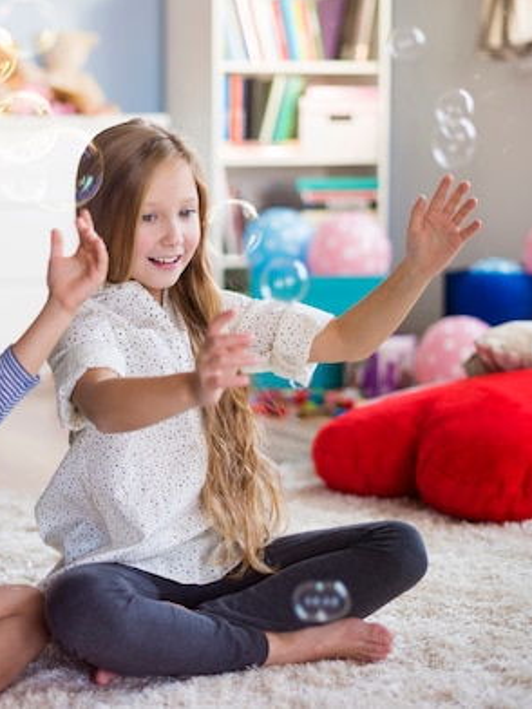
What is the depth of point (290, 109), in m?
4.38
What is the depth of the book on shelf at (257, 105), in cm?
437.5
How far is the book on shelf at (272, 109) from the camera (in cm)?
436.3
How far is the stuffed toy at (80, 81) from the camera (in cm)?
430.1
